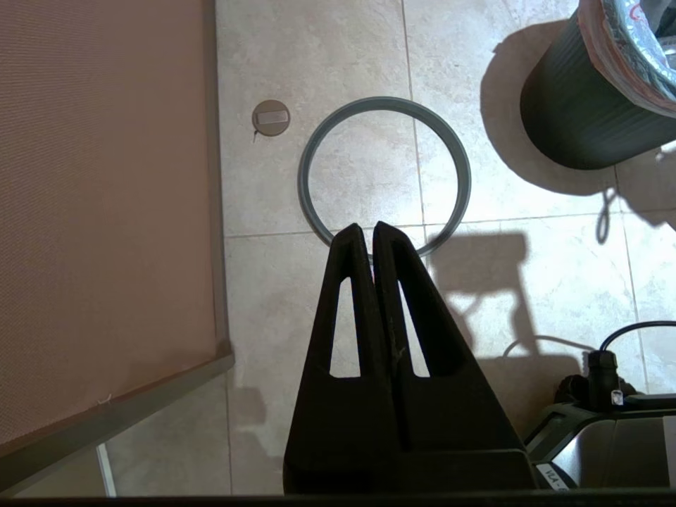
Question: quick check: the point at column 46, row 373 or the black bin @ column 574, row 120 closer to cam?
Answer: The point at column 46, row 373.

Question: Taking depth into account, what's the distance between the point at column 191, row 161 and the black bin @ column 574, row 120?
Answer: 18.9 in.

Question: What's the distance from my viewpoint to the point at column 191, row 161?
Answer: 21.8 in.

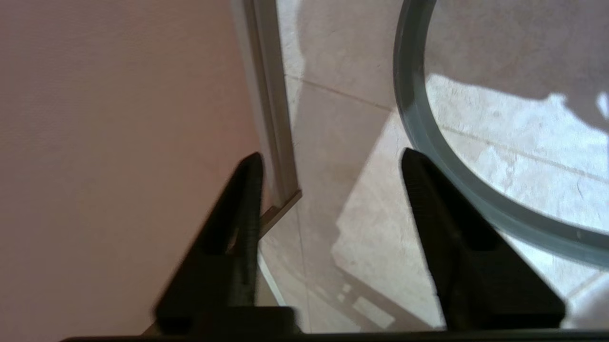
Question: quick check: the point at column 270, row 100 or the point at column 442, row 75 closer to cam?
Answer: The point at column 442, row 75.

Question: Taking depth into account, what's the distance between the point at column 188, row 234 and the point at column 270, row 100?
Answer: 6.4 in.

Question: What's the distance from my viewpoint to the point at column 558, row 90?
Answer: 7.6 in.

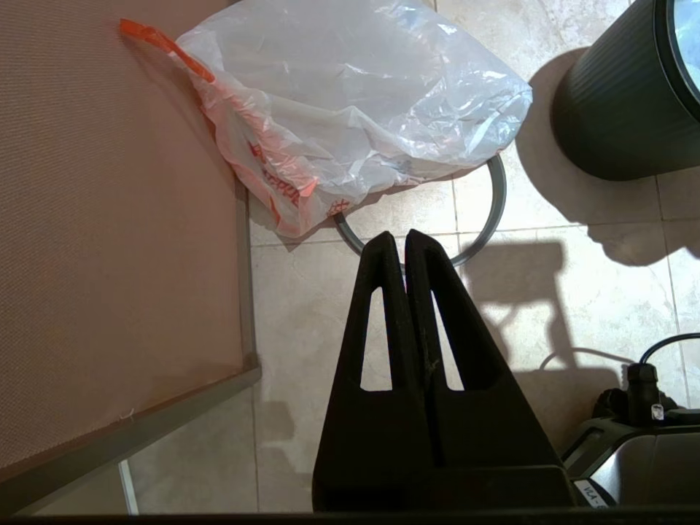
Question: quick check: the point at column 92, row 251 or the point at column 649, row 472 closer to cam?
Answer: The point at column 92, row 251.

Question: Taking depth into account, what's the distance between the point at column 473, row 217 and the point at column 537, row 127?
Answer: 6.9 in.

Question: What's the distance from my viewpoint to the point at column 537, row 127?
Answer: 28.3 in.

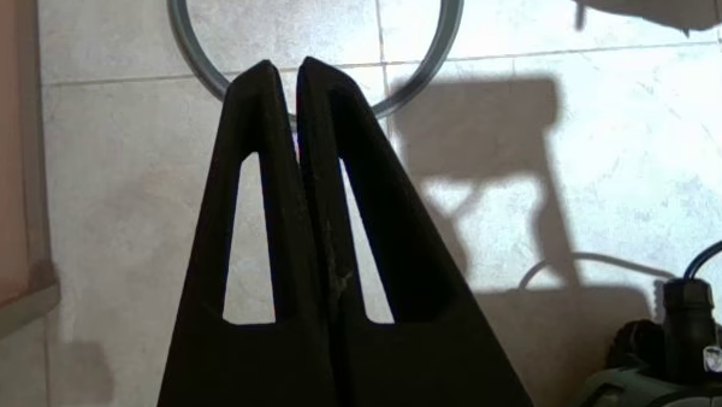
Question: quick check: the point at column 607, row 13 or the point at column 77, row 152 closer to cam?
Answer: The point at column 77, row 152.

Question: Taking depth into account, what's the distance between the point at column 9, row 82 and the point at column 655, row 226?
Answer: 21.9 in.

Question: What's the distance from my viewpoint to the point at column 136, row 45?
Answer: 25.8 in.

